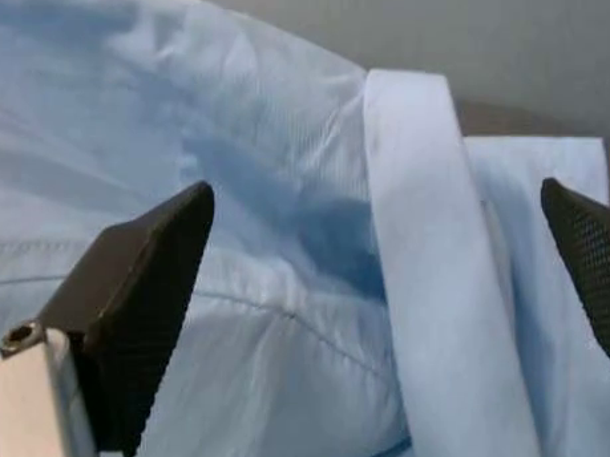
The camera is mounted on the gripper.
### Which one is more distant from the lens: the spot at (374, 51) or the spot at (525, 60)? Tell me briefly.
That would be the spot at (374, 51).

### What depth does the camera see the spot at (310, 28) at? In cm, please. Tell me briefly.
62.9 cm from the camera.

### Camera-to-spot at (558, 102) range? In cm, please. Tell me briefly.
The depth is 39.9 cm.

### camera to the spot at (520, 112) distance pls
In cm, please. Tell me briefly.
Depth: 43.4 cm.

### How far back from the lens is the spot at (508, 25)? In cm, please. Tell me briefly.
40.4 cm or so.

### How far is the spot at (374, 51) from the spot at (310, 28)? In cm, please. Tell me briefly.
I'd say 12.1 cm.

